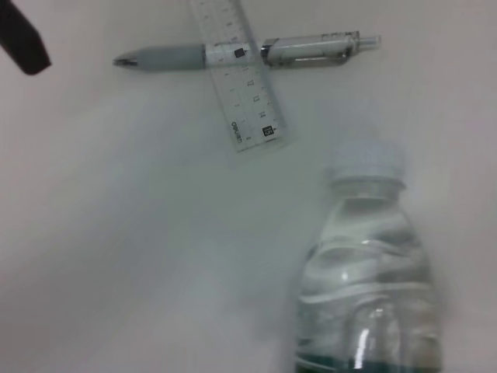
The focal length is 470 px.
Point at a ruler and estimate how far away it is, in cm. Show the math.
Location: (242, 83)
Endpoints: (212, 77), (262, 61)
Span in pixels = √((262 − 212)² + (77 − 61)²) = 52 px
Physical span ≈ 2.9 cm
Depth = focal length × physical span ÷ span in pixels = 470 × 2.9 ÷ 52 = 26.2 cm
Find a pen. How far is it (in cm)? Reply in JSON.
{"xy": [334, 48], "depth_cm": 25.2}
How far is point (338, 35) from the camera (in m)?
0.25
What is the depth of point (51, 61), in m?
0.29
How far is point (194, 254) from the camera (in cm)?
24.9
